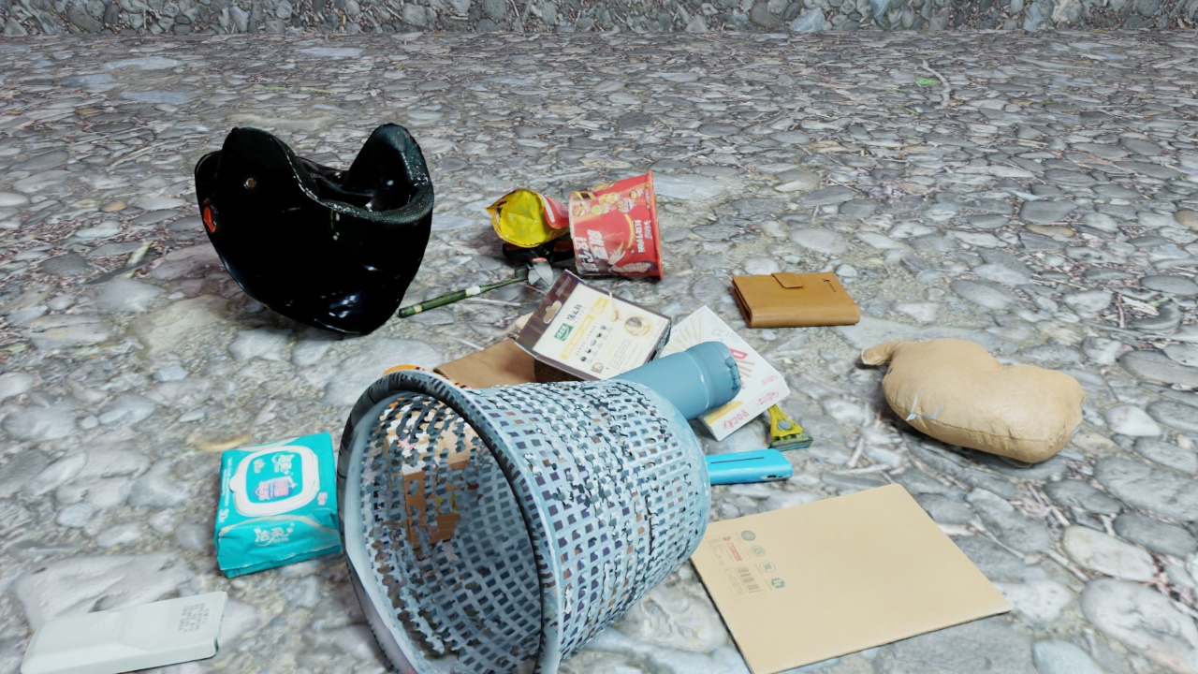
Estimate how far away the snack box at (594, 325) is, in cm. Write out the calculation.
Endpoints: (519, 332), (669, 331)
Actual size ≈ 15.2 cm
Size in pixels = sqrt((669 - 519)^2 + (332 - 331)^2) = 150 px
Focal length ≈ 860 px
Distance = focal length * actual size / size in pixels = 860 * 15.2 / 150 = 87.1 cm
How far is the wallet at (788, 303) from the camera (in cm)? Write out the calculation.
Endpoints: (736, 302), (852, 299)
Actual size ≈ 14.0 cm
Size in pixels = sqrt((852 - 736)^2 + (302 - 299)^2) = 116 px
Distance = focal length * actual size / size in pixels = 860 * 14.0 / 116 = 103.8 cm
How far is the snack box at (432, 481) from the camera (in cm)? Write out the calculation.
Endpoints: (384, 412), (470, 526)
Actual size ≈ 11.8 cm
Size in pixels = sqrt((470 - 384)^2 + (526 - 412)^2) = 143 px
Distance = focal length * actual size / size in pixels = 860 * 11.8 / 143 = 71.0 cm
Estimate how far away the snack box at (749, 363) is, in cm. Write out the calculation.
Endpoints: (687, 316), (755, 417)
Actual size ≈ 12.3 cm
Size in pixels = sqrt((755 - 687)^2 + (417 - 316)^2) = 122 px
Distance = focal length * actual size / size in pixels = 860 * 12.3 / 122 = 86.7 cm
